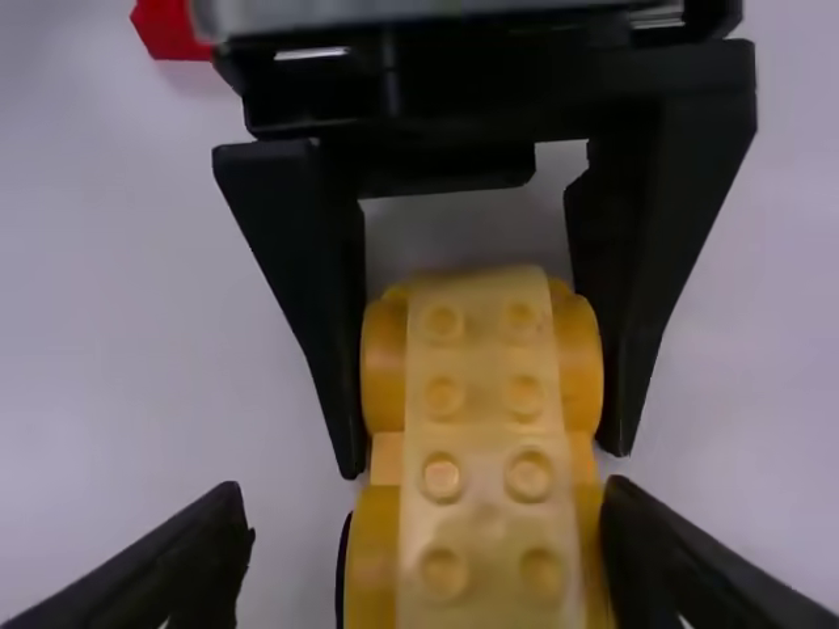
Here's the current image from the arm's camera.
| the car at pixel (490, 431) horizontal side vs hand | right |
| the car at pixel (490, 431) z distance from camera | 100 millimeters |
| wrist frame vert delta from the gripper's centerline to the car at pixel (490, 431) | 10 millimeters up |
